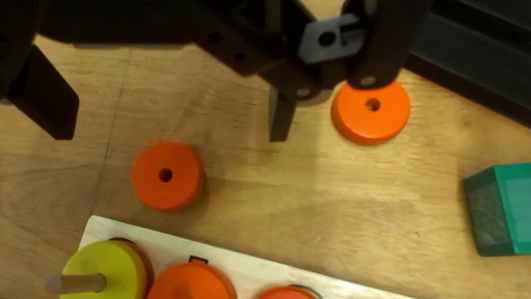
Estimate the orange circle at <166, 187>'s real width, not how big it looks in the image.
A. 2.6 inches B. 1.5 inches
B. 1.5 inches
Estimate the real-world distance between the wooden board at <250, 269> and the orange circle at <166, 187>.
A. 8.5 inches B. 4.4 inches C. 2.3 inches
C. 2.3 inches
